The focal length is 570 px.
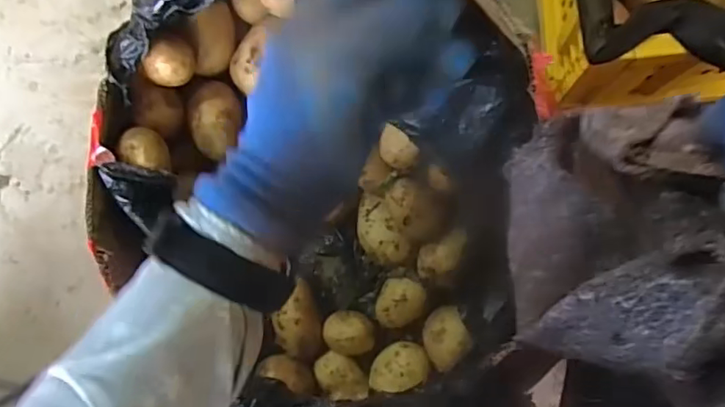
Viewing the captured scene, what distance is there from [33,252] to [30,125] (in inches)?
6.49

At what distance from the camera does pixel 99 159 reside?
0.526 m

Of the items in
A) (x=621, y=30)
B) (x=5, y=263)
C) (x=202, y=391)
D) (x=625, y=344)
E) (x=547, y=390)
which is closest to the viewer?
(x=202, y=391)

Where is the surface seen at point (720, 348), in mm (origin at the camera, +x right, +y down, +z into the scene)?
(187, 76, 295)

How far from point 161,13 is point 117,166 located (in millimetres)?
148

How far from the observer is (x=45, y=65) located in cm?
74.0

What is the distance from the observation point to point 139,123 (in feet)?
1.849

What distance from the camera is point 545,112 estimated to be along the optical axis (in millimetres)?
384

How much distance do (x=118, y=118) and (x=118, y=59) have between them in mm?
56

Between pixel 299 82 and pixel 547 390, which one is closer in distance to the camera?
pixel 299 82

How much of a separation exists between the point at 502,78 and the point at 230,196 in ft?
0.988

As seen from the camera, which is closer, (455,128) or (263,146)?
(263,146)

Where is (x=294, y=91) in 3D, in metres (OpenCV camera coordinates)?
(-0.030, -0.051, 0.256)

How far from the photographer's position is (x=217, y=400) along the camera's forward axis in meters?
0.264

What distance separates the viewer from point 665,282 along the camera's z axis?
33.1 cm

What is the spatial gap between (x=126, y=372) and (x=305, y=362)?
0.405 meters

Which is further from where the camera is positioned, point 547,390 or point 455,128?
point 547,390

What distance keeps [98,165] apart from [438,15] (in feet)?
1.213

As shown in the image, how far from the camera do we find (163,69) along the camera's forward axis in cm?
55.6

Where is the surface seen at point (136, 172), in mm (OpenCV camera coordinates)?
(-216, -30, 545)

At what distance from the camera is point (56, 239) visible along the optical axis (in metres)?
0.745

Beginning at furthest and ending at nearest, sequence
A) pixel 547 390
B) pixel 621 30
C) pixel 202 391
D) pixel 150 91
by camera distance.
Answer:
pixel 547 390, pixel 150 91, pixel 621 30, pixel 202 391

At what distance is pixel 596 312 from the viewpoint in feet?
1.090
